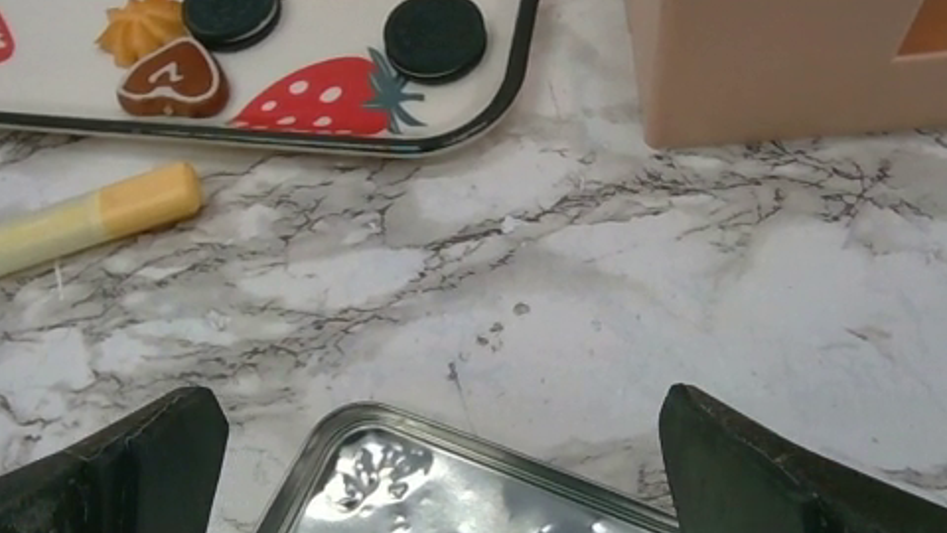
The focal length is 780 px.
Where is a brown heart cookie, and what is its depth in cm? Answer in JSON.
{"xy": [178, 79], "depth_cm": 34.6}
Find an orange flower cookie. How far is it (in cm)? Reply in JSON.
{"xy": [148, 24], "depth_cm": 36.5}
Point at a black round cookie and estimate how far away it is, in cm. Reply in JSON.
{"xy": [433, 34], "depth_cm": 33.7}
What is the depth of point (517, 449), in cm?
27.0
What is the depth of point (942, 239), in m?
0.283
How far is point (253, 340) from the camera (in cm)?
30.2
